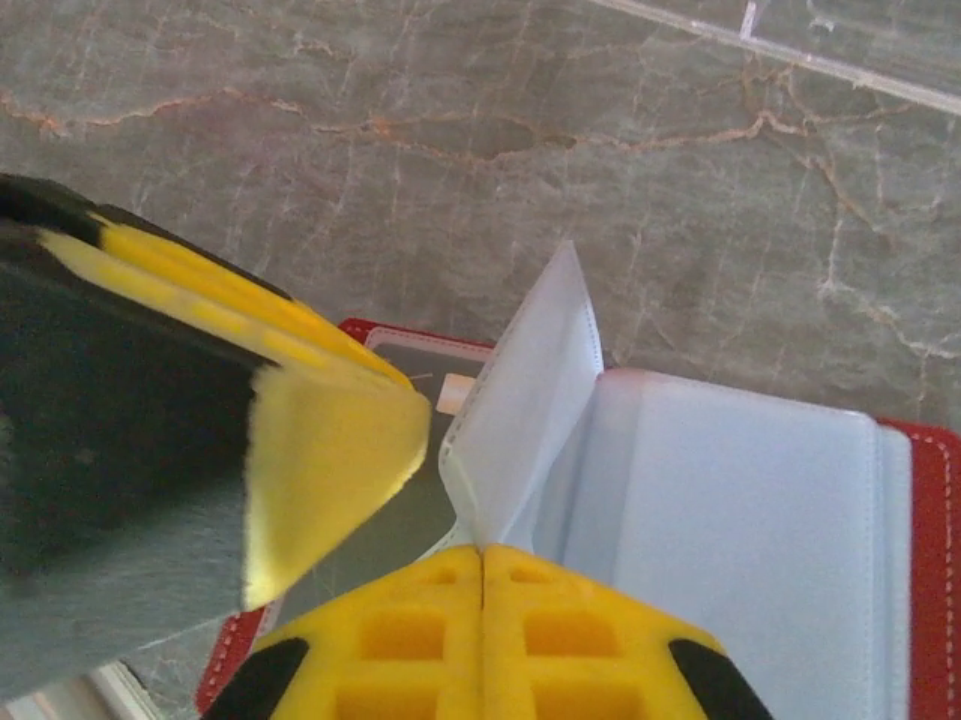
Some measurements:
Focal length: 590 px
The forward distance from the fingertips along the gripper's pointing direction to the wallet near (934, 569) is 0.023 m.
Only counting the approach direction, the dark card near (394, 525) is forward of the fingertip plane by 0.049 m.
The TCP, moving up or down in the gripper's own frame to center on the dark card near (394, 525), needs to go 0.034 m down.
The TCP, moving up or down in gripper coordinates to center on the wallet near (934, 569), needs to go 0.023 m down.
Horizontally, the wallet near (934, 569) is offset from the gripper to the right.
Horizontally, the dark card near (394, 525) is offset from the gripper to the left.
